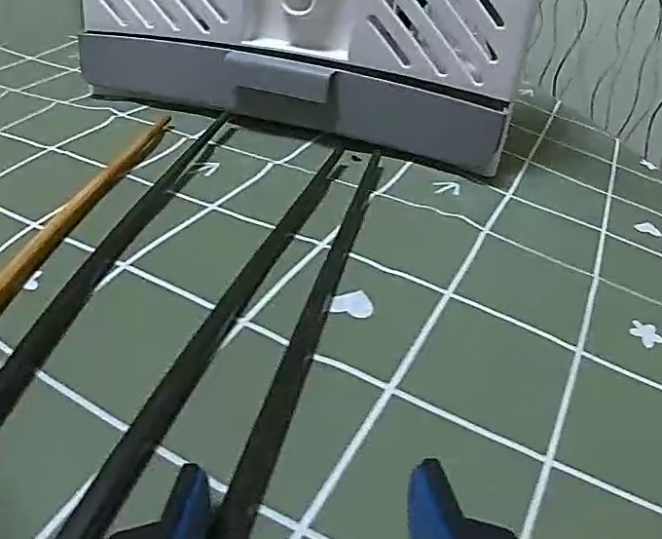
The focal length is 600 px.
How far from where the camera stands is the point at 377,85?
0.269 meters

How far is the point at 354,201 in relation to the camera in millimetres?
244

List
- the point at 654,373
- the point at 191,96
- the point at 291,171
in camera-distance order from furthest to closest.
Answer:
1. the point at 191,96
2. the point at 291,171
3. the point at 654,373

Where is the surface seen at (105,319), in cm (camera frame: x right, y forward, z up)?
(-6.9, 17.4, -1.4)

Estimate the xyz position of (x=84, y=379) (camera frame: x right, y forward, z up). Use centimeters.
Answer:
(-6.8, 15.4, -2.9)

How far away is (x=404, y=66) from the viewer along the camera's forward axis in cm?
27.1

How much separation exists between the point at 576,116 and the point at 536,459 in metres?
0.321

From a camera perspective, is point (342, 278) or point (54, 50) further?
point (54, 50)

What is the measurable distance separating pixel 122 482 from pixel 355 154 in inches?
7.87

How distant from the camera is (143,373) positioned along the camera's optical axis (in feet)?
0.519

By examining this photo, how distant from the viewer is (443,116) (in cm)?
26.7

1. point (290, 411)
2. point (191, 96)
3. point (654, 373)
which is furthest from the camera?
point (191, 96)

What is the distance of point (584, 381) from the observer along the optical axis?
0.176 meters

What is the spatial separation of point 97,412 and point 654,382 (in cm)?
17.4

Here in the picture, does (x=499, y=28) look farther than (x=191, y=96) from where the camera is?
No

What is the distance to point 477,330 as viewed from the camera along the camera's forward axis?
0.189m

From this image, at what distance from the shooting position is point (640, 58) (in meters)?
0.555

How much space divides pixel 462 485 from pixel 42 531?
103 millimetres

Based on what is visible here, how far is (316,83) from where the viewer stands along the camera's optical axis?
0.269 meters

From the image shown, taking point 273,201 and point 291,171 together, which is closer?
point 273,201

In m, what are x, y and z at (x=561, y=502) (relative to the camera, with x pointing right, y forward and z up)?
(0.060, 0.138, -0.059)

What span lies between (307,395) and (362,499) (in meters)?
0.035

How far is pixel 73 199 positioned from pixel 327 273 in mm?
105
